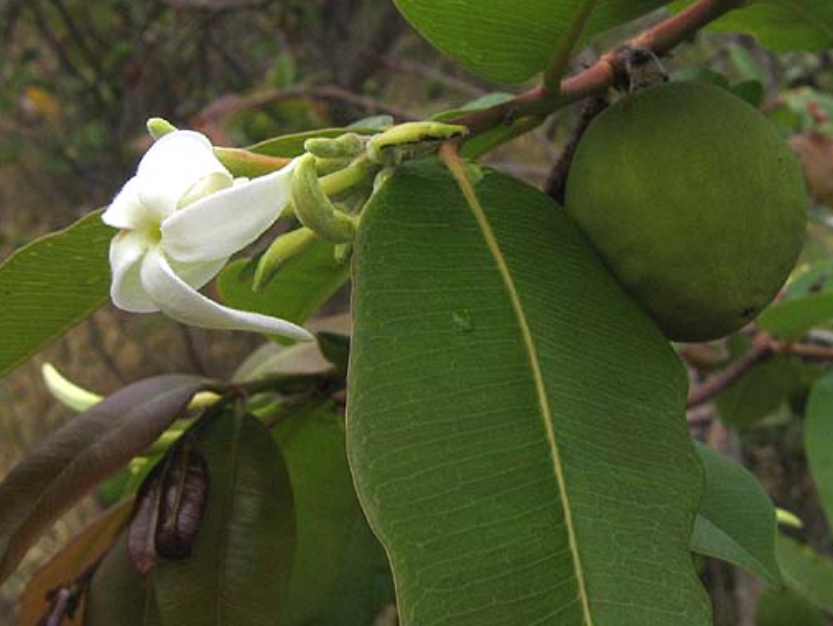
The green fruit near column 692, row 205 is roughly 4.6 cm across.
